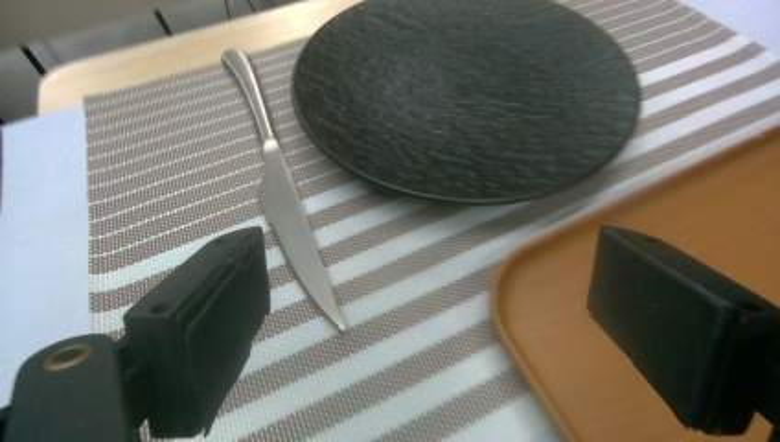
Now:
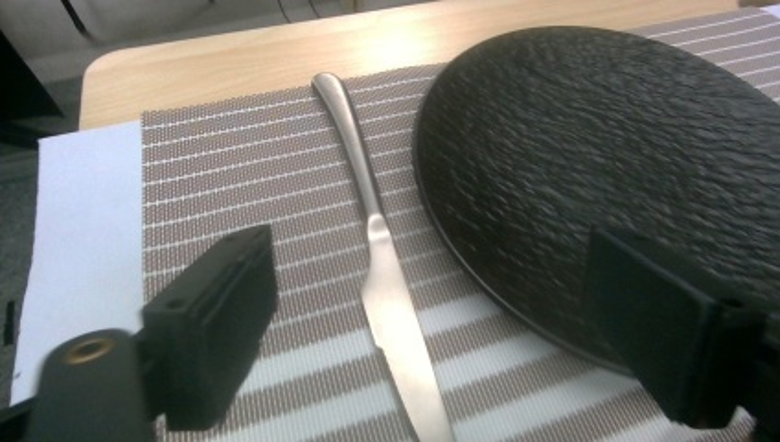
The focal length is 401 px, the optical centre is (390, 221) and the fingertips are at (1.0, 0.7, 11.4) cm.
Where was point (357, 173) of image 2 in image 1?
[256, 113]
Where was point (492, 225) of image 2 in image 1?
[355, 129]
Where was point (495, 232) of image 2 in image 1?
[358, 133]
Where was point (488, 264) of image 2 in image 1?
[347, 150]
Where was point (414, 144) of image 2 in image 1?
[292, 81]
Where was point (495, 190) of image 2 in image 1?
[361, 107]
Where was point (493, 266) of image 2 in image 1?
[351, 151]
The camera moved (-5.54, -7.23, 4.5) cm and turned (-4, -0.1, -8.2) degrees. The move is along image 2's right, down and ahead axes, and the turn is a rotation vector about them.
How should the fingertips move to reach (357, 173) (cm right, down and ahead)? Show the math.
In image 1: (256, 113)
Lens distortion: small
With the camera's turn undone = (256, 113) rotated by (4, 0.1, 8.2) degrees = (273, 64)
Disparity in y = 64 - 173 = -109 px
Pixels from centre = 64 - 221 = -157 px
Depth = (focal length * move down - pixels from centre * move ahead) / disparity = (401 * (-7.23) - (-157) * 4.5) / (-109) = (-2899.23 - (-706.5)) / (-109) = -2192.73 / (-109) = 20.1 cm
Right of the camera = (x - centre x) * depth / focal length = (357 - 390) * 20.1 / 401 = -1.7 cm
Down from the camera = (y - centre y) * depth / focal length = (173 - 221) * 20.1 / 401 = -2.4 cm
Offset = (right, down, depth) - fingertips = (-1.7, -2.4, 20.1) - (1.0, 0.7, 11.4) = (-2.7, -3.1, 8.7) cm
Between the fingers? no
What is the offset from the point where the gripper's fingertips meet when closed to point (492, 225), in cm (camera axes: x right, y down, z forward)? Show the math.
In image 1: (355, 129)
Lens distortion: small
With the camera's turn undone = (355, 129) rotated by (4, 0.1, 8.2) degrees = (371, 95)
Disparity in y = 95 - 225 = -130 px
Pixels from centre = 95 - 221 = -126 px
Depth = (focal length * move down - pixels from centre * move ahead) / disparity = (401 * (-7.23) - (-126) * 4.5) / (-130) = (-2899.23 - (-567)) / (-130) = -2332.23 / (-130) = 17.9 cm
Right of the camera = (x - centre x) * depth / focal length = (492 - 390) * 17.9 / 401 = 4.6 cm
Down from the camera = (y - centre y) * depth / focal length = (225 - 221) * 17.9 / 401 = 0.2 cm
Offset = (right, down, depth) - fingertips = (4.6, 0.2, 17.9) - (1.0, 0.7, 11.4) = (3.6, -0.5, 6.5) cm
Between the fingers? no
